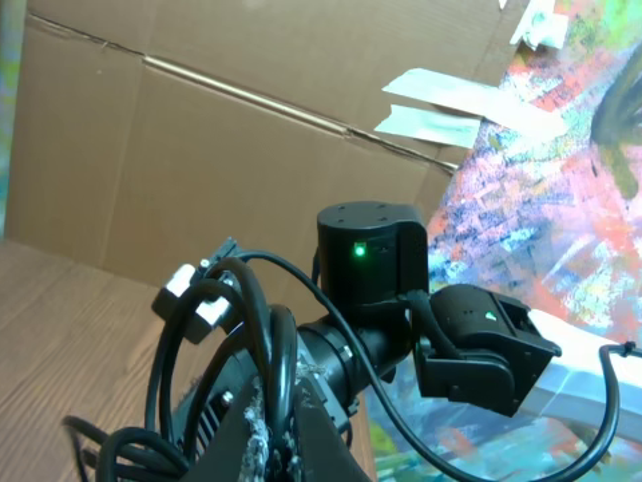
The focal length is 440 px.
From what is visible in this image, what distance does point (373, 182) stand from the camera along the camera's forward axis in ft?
2.721

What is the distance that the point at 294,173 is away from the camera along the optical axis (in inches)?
32.13

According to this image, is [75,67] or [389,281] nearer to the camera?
[389,281]

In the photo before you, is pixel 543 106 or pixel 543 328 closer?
pixel 543 328

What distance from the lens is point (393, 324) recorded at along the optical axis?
0.989 ft

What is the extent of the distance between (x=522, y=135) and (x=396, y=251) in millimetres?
659

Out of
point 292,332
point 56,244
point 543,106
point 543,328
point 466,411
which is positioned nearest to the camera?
point 292,332

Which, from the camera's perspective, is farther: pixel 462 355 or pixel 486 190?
pixel 486 190

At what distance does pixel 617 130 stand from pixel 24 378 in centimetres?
106.5

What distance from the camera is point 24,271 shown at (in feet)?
2.563

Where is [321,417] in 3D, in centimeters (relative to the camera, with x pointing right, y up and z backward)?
(0.0, -2.9, -7.3)

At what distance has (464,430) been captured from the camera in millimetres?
1086

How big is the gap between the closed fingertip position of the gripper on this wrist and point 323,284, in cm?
20.5

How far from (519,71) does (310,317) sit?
60.6cm

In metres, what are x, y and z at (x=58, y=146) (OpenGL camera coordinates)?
(-0.497, 0.179, -0.781)

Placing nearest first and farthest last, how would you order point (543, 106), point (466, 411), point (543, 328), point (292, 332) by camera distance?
point (292, 332), point (543, 328), point (543, 106), point (466, 411)

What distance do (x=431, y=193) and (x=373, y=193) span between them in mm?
108

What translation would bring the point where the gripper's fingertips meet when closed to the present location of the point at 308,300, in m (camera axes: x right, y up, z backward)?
(-0.020, -0.091, -0.823)

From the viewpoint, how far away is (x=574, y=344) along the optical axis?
30.0cm

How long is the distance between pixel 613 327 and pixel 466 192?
476mm

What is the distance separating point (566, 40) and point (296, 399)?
0.879 m

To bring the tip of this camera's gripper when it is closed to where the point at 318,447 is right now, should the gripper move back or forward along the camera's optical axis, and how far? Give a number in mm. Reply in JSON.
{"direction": "back", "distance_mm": 32}

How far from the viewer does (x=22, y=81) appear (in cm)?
73.6

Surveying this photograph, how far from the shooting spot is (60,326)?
69.7cm

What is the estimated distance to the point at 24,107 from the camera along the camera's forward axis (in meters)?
0.754

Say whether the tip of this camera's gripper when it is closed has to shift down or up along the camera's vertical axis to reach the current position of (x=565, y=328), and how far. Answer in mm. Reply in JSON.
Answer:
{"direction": "down", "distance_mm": 28}

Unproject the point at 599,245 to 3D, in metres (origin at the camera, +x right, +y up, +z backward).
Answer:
(0.560, -0.009, -0.919)
